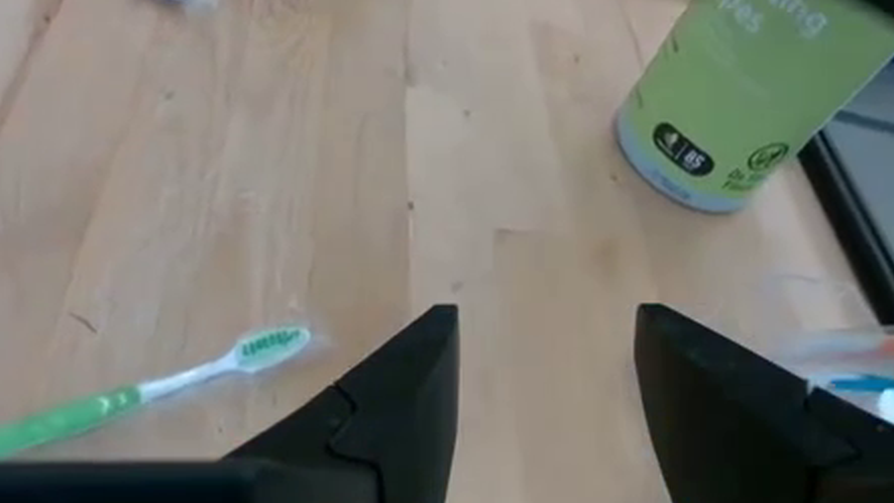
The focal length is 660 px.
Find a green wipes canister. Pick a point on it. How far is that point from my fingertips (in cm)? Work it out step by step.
Where the fingertips would meet: pixel (548, 330), depth ≈ 10.9 cm
Green wipes canister: pixel (777, 43), depth ≈ 32.3 cm
Ahead = object depth - fingertip depth = 32.3 - 10.9 = 21.4 cm
Right of the fingertips ≈ 13.5 cm
Down from the fingertips ≈ -10.5 cm
Distance = √(ahead² + right² + down²) = √(21.4² + 13.5² + (-10.5)²) = 27.4 cm
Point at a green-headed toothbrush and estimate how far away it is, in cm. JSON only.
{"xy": [271, 346], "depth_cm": 25.7}
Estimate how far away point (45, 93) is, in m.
0.307
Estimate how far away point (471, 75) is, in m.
0.420
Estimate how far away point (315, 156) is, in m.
0.338
